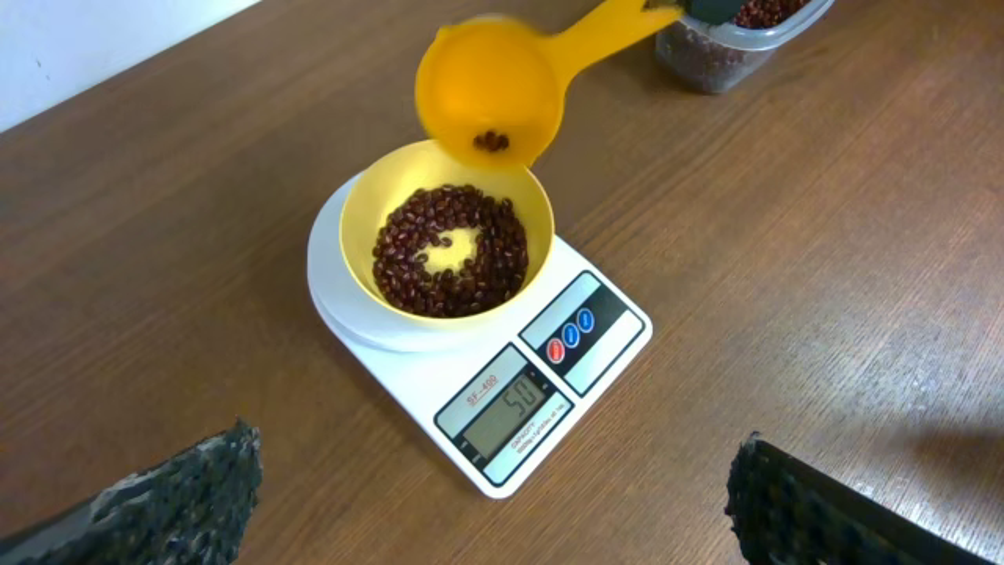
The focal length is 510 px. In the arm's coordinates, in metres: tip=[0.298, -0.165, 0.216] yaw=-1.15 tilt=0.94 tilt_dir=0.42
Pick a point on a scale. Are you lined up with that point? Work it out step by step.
Scale: at (496, 385)
Going straight down, the gripper lands at: (501, 520)
Error right in the picture: about -0.004 m
Error up in the picture: about 0.074 m
Picture right, in the arm's axes = (cos(yaw), sin(yaw)) = (cos(-1.15), sin(-1.15)) = (0.408, -0.913)
Picture up, in the arm's axes = (-sin(yaw), cos(yaw)) = (0.913, 0.408)
Move = error right * picture right + error up * picture up = -0.004 * (0.408, -0.913) + 0.074 * (0.913, 0.408) = (0.066, 0.034) m
Target = tip + move = (0.298, -0.165) + (0.066, 0.034) = (0.364, -0.131) m
Length of the move = sqrt(0.066^2 + 0.034^2) = 0.074 m
Lined up (within 0.02 m)? 0.074 >= 0.02, so no
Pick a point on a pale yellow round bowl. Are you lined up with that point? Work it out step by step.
Pale yellow round bowl: at (416, 167)
Going straight down, the gripper lands at: (501, 520)
Error right in the picture: about -0.055 m
Error up in the picture: about 0.199 m
Picture right, in the arm's axes = (cos(yaw), sin(yaw)) = (cos(-1.15), sin(-1.15)) = (0.408, -0.913)
Picture up, in the arm's axes = (-sin(yaw), cos(yaw)) = (0.913, 0.408)
Move = error right * picture right + error up * picture up = -0.055 * (0.408, -0.913) + 0.199 * (0.913, 0.408) = (0.159, 0.131) m
Target = tip + move = (0.298, -0.165) + (0.159, 0.131) = (0.457, -0.034) m
Length of the move = sqrt(0.159^2 + 0.131^2) = 0.206 m
Lined up (within 0.02 m)? 0.206 >= 0.02, so no
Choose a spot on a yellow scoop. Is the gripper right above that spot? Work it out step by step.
Yellow scoop: at (499, 69)
Going straight down, the gripper lands at: (501, 520)
Error right in the picture: about -0.002 m
Error up in the picture: about 0.174 m
Picture right, in the arm's axes = (cos(yaw), sin(yaw)) = (cos(-1.15), sin(-1.15)) = (0.408, -0.913)
Picture up, in the arm's axes = (-sin(yaw), cos(yaw)) = (0.913, 0.408)
Move = error right * picture right + error up * picture up = -0.002 * (0.408, -0.913) + 0.174 * (0.913, 0.408) = (0.158, 0.073) m
Target = tip + move = (0.298, -0.165) + (0.158, 0.073) = (0.456, -0.092) m
Length of the move = sqrt(0.158^2 + 0.073^2) = 0.174 m
Lined up (within 0.02 m)? 0.174 >= 0.02, so no
